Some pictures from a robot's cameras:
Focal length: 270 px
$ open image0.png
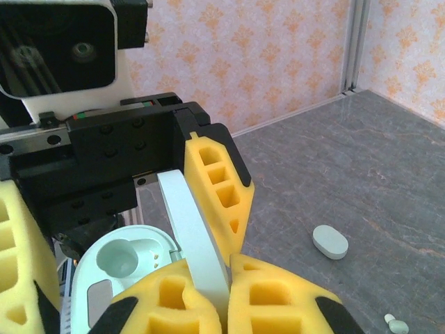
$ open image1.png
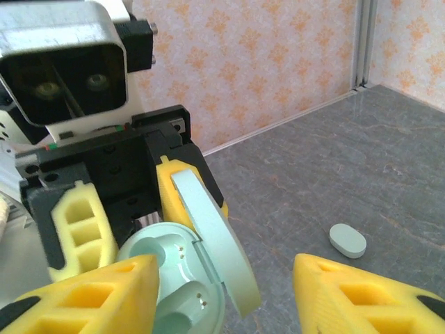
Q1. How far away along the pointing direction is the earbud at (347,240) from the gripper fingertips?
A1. 10.5 inches.

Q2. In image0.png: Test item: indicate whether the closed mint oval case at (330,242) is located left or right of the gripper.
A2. Right.

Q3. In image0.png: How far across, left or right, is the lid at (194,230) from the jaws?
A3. 0.3 inches left.

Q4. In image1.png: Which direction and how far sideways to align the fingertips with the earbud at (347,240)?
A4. 7.7 inches right.

